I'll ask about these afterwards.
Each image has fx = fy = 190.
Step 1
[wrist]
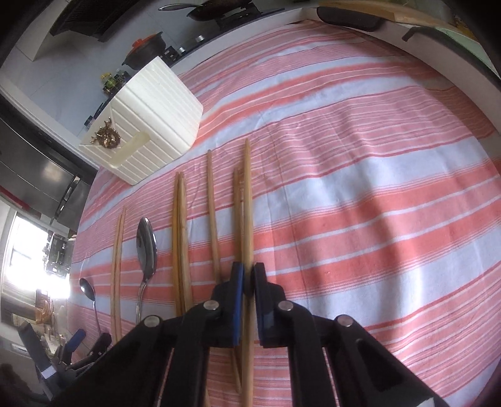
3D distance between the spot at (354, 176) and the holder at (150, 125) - 21.1 cm.
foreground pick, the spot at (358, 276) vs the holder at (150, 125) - The spot at (358, 276).
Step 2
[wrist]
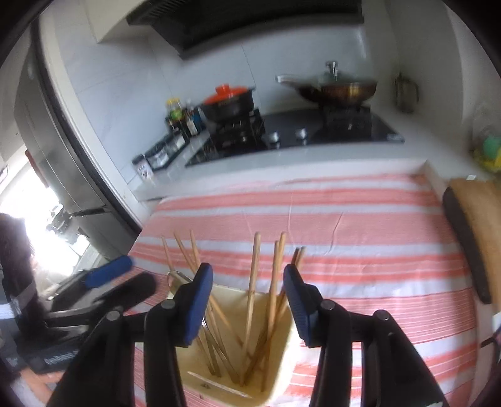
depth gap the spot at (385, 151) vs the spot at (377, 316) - 32.3 cm.
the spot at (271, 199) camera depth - 47.1 cm.
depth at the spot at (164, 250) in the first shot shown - 17.8 cm.
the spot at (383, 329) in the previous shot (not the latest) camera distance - 7.3 cm.
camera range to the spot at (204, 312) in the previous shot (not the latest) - 7.0 cm.
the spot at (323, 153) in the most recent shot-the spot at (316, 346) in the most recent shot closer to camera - The spot at (316, 346) in the most recent shot.
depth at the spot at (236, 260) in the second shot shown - 37.6 cm.
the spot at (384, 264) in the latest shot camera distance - 26.2 cm.
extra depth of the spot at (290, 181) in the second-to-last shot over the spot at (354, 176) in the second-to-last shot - 2.4 cm.
